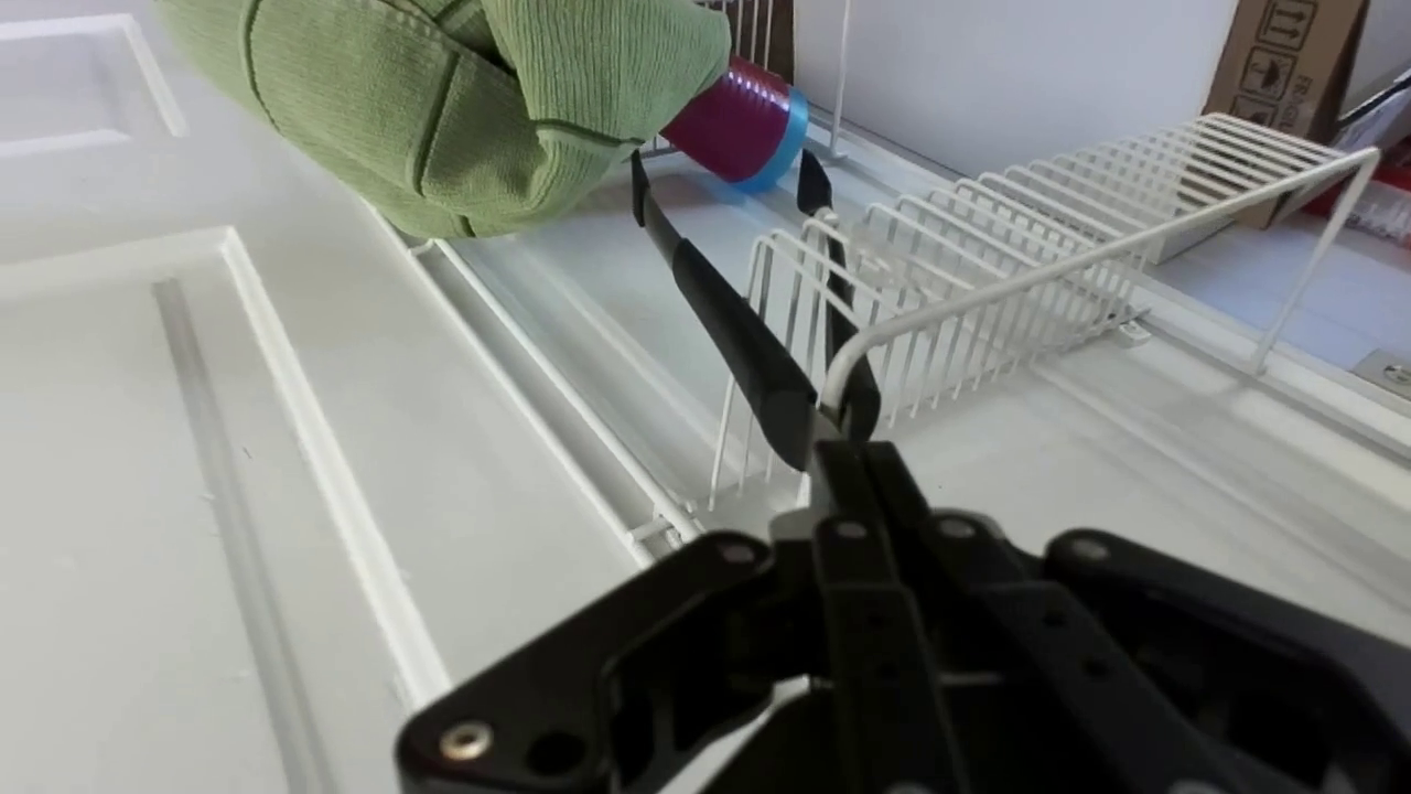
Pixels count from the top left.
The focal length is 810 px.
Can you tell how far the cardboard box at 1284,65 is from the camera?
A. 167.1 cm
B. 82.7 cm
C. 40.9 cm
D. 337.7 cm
B. 82.7 cm

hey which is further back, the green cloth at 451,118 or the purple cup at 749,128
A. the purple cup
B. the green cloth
A. the purple cup

